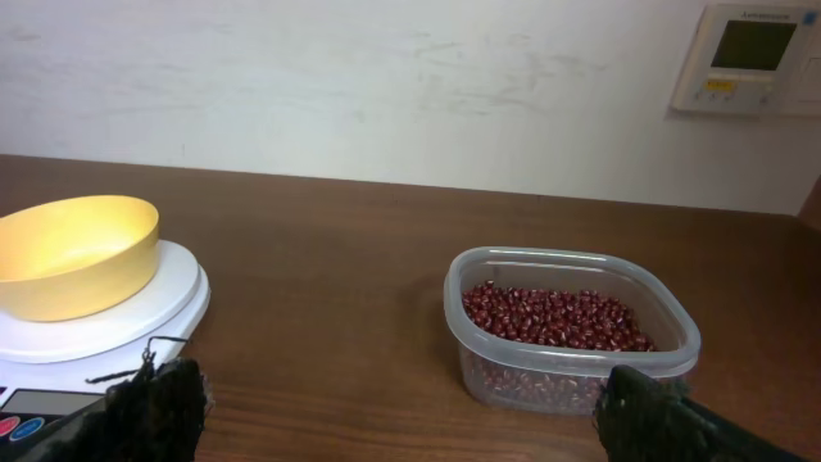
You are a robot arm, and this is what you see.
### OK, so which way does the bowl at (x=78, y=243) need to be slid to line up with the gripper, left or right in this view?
right

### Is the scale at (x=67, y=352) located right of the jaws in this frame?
No.

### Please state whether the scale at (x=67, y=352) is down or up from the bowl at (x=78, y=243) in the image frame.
down

